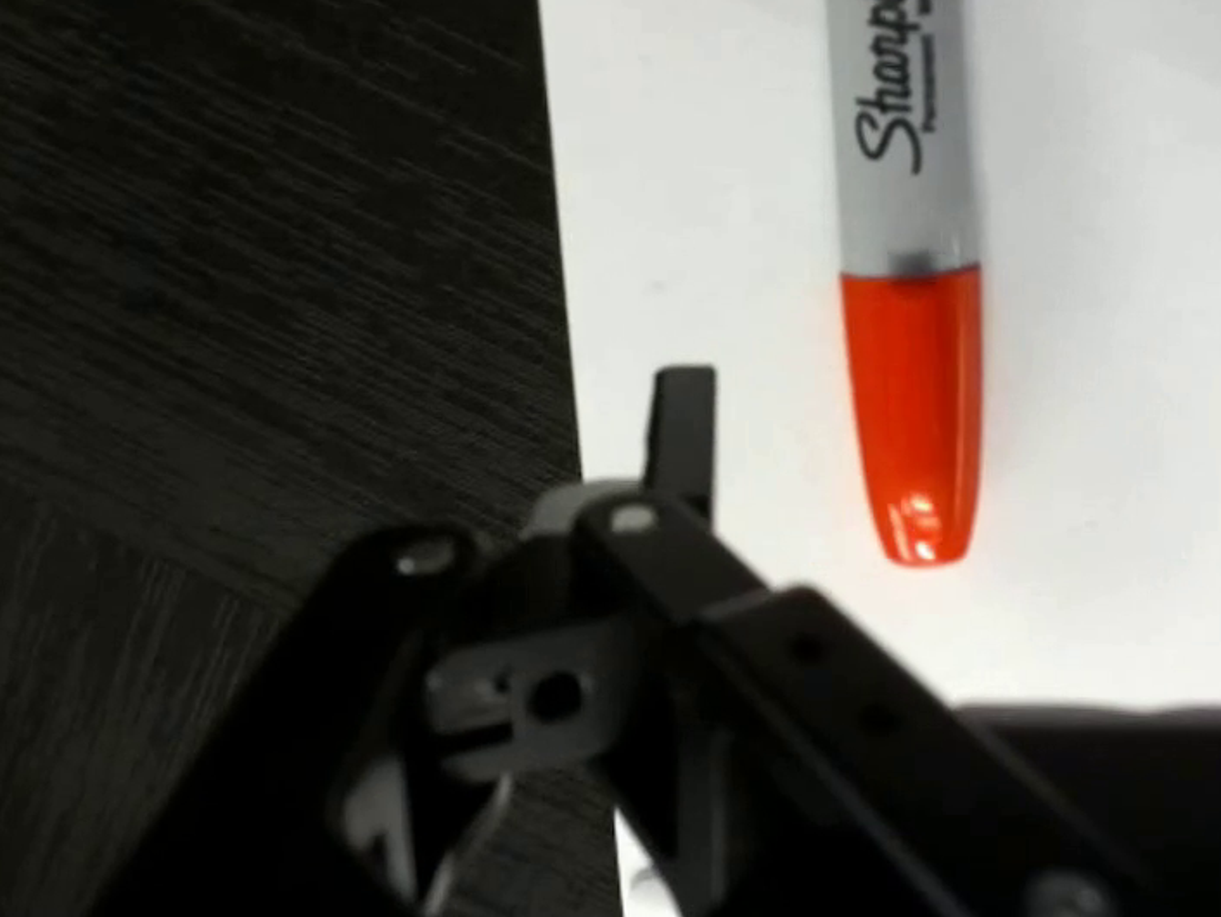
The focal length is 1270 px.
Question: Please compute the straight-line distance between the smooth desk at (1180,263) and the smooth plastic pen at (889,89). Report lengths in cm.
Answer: 5.6 centimetres

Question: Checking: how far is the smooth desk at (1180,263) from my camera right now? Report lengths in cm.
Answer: 20.7 centimetres

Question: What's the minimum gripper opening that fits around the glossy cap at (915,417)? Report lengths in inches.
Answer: 0.8 inches

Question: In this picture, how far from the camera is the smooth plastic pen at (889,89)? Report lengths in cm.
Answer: 20.1 centimetres

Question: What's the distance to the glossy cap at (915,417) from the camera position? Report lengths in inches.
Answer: 8.3 inches

